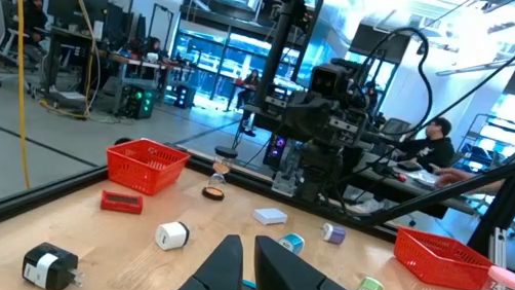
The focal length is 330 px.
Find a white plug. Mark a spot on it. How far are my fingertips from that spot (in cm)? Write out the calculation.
Where the fingertips would meet: at (246, 247), depth ≈ 11.0 cm
White plug: at (173, 231), depth ≈ 43.5 cm
Forward = object depth − fingertip depth = 43.5 − 11.0 = 32.5 cm
Right of the fingertips ≈ -6.5 cm
Down from the fingertips ≈ 3.7 cm
Straight-line distance = √(forward² + right² + down²) = √(32.5² + (-6.5)² + 3.7²) = 33.3 cm
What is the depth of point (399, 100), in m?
3.981
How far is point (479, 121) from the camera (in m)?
3.857
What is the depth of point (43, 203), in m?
0.456
